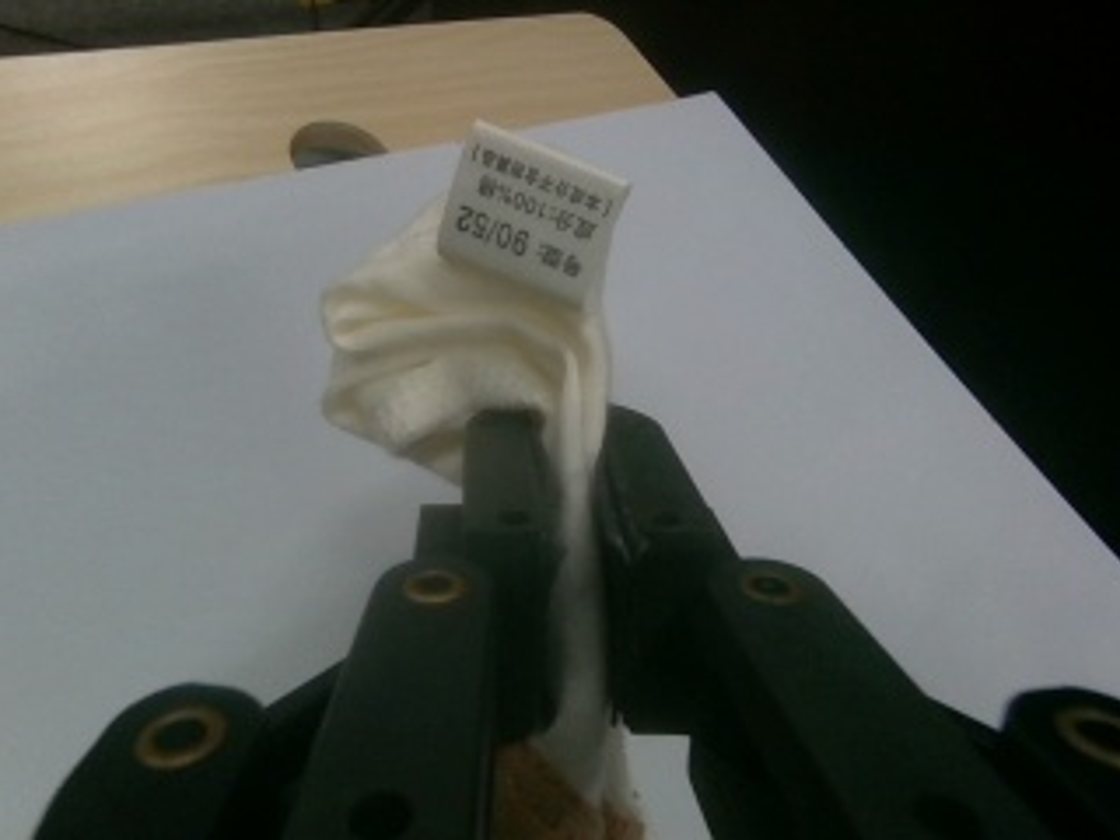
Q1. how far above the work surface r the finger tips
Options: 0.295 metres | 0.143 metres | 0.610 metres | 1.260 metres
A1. 0.143 metres

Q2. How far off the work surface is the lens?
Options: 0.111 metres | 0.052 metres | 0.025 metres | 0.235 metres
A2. 0.235 metres

